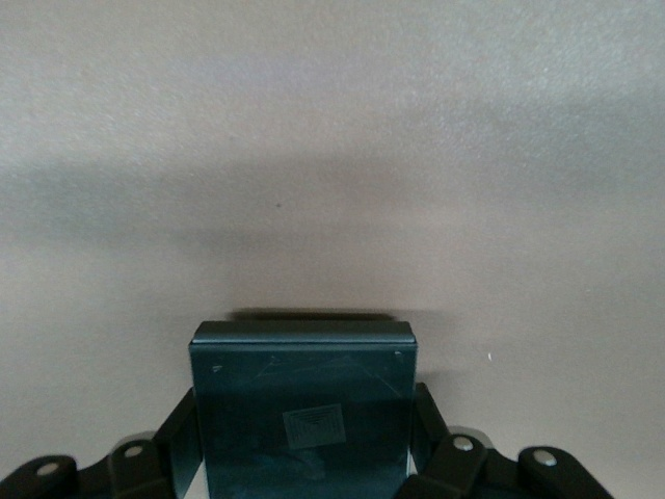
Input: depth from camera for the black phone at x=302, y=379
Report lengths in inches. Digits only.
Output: 4.8
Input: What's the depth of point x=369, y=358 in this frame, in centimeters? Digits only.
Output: 12.1
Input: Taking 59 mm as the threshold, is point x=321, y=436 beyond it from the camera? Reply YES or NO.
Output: YES
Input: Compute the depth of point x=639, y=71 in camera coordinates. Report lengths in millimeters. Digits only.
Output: 118
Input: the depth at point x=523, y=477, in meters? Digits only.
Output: 0.099
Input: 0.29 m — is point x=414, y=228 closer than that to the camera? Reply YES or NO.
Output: YES
